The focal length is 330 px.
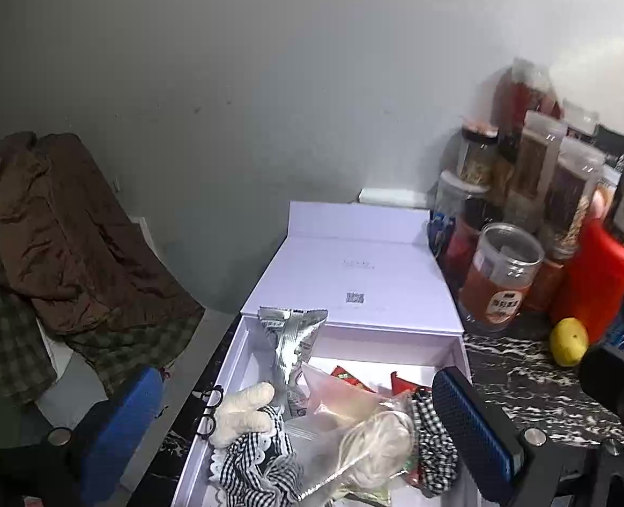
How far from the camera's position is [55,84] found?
1.868ft

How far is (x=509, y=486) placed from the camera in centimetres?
5.3

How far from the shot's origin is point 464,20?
1.156 ft

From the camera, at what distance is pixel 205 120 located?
0.56m

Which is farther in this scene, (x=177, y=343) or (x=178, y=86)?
(x=177, y=343)

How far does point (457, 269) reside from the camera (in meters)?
0.44

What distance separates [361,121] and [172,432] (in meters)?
0.50

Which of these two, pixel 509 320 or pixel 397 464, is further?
pixel 509 320

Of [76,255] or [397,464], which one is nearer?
[397,464]

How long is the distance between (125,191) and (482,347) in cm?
81.8

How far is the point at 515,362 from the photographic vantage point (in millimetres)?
327

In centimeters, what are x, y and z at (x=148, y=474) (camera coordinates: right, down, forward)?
(-15.1, 20.5, 22.8)

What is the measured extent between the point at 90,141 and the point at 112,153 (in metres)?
0.08

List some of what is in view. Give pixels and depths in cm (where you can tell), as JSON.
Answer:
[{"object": "black marbled counter", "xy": [526, 391], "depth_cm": 29.2}, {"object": "coiled white cord", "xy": [376, 445]}, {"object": "gingham scrunchie", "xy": [435, 445], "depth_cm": 22.5}, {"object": "crinkled silver foil packet", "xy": [293, 345], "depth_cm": 28.4}, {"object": "cream knitted toy", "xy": [245, 415], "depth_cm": 22.0}, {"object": "orange-labelled jar", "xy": [502, 278], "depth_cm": 32.3}]

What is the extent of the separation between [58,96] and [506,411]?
108.4 cm

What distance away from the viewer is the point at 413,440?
0.23m

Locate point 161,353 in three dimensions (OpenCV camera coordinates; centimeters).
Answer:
(-33.5, 22.2, 65.6)

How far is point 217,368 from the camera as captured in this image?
330mm
